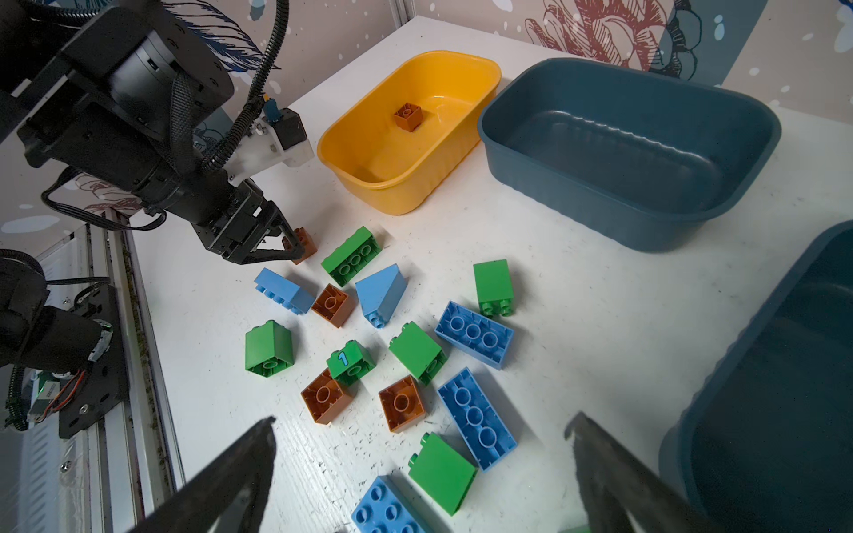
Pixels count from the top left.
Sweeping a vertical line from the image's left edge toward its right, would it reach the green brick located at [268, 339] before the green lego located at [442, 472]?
Yes
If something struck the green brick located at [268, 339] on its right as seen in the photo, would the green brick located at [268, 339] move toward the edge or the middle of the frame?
The edge
